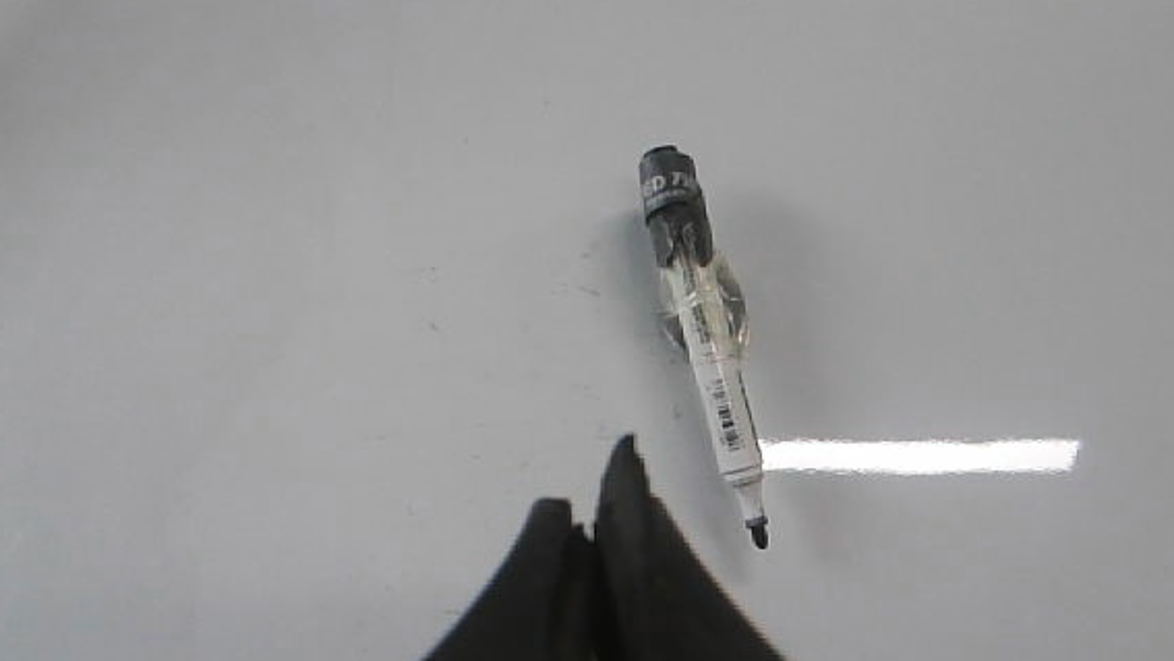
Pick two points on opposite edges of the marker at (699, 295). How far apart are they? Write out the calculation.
Real size ≈ 13.4 cm
Endpoints: (658, 147), (768, 538)
Size in pixels = √((768 − 658)² + (538 − 147)²) = 406 px
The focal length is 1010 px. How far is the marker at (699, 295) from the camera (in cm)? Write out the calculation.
Distance from the camera = focal length × real size ÷ size in pixels = 1010 × 13.4 ÷ 406 = 33.3 cm
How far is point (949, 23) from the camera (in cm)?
37.2
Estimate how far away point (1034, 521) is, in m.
0.341
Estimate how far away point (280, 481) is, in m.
0.357
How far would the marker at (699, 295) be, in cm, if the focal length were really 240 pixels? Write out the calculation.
Distance from the camera = focal length × real size ÷ size in pixels = 240 × 13.4 ÷ 406 = 7.9 cm
